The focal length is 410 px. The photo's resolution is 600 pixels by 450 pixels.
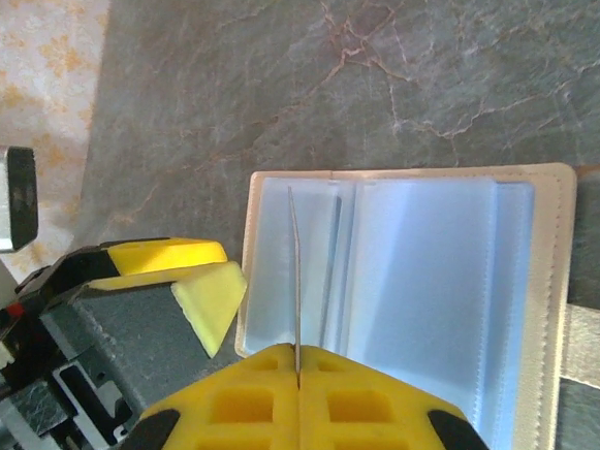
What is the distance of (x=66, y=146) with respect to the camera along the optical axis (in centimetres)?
58.8

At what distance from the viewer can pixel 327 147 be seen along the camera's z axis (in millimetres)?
201

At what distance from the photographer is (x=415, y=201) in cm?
15.6

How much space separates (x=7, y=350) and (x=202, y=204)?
158 millimetres

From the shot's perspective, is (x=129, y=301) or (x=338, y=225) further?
(x=338, y=225)

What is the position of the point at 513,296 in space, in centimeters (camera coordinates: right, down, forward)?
(6.7, 2.3, 12.6)

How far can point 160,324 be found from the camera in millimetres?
155

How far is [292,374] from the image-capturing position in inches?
3.03

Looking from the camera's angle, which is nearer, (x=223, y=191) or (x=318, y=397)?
(x=318, y=397)

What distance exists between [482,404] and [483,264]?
0.148 ft

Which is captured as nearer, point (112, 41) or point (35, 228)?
point (35, 228)

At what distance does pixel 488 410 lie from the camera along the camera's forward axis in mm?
129

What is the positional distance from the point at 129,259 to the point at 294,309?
95 millimetres

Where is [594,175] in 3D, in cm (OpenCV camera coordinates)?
(8.8, -1.5, 11.8)

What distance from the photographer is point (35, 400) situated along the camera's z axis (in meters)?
0.144

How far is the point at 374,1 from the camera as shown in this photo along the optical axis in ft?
0.614

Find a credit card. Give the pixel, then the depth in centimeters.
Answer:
[296, 281], 18.9 centimeters

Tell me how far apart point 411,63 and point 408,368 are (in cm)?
12.4
